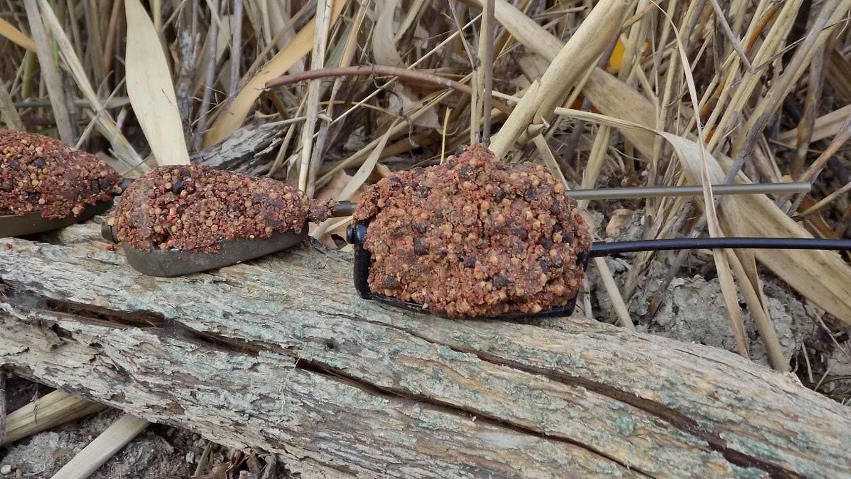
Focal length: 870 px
[INFO] the method feeder at column 284, row 241 len: 7 inches.
[INFO] depth of the dried reed leaf at column 770, row 221: 9 inches.
[INFO] d(the yellow leaf at column 150, row 82, the dried reed leaf at column 770, row 221): 7 inches.
[INFO] nearer the camera, the method feeder at column 284, row 241 or the yellow leaf at column 150, row 82: The method feeder.
